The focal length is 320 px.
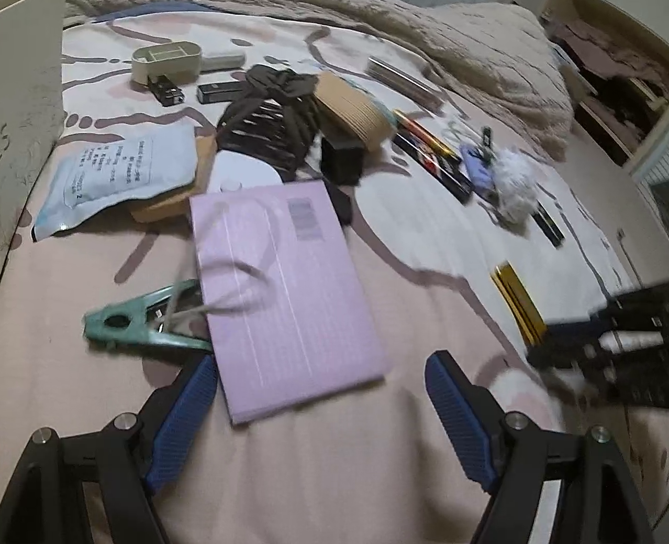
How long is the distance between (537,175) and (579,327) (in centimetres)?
28.6

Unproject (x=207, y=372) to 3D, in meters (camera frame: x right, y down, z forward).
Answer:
(-0.044, 0.035, 0.102)

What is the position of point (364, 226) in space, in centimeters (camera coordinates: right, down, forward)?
(1.7, -2.6, 18.4)

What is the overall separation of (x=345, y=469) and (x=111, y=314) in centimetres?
10.7

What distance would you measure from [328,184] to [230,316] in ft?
0.29

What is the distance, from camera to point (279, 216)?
0.452ft

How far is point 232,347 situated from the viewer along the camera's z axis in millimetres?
111

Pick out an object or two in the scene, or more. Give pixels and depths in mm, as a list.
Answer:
- beige blanket (322, 0): 351 mm
- green clamp (144, 325): 104 mm
- blue-white pouch (118, 178): 127 mm
- tan block (353, 110): 203 mm
- flat lilac packet (280, 278): 126 mm

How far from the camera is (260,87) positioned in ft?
0.54

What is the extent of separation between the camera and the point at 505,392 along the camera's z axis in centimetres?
14.9

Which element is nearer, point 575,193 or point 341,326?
point 341,326

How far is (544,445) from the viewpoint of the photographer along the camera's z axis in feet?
0.20

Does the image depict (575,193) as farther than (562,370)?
Yes

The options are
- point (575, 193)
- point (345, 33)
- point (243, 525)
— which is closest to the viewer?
point (243, 525)

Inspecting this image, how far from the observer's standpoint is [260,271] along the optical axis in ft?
0.41

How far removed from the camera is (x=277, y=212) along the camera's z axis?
13.8cm

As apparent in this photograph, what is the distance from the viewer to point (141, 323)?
0.10 metres

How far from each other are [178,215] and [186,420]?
0.342 feet
